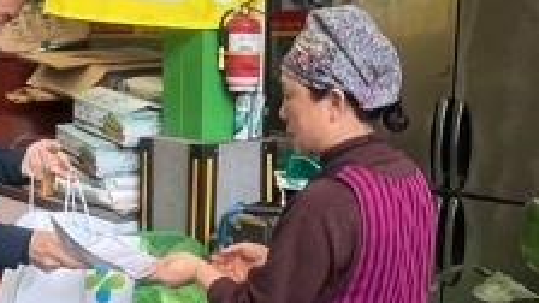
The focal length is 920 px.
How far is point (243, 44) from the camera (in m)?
4.098
